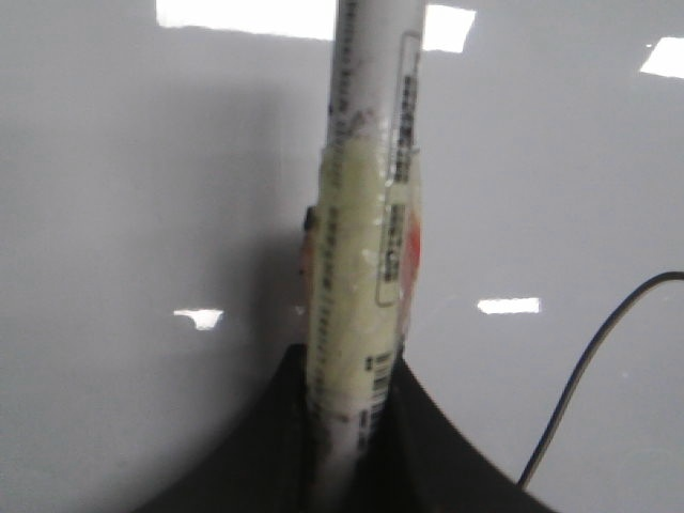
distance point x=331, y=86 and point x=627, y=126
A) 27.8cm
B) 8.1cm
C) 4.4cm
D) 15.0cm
D)

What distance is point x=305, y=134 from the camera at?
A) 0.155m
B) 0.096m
A)

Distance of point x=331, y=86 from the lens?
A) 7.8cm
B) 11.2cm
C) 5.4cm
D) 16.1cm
A)

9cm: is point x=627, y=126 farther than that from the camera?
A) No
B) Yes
B)

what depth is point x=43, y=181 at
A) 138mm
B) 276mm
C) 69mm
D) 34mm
A)

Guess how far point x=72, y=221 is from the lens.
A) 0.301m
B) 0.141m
B)

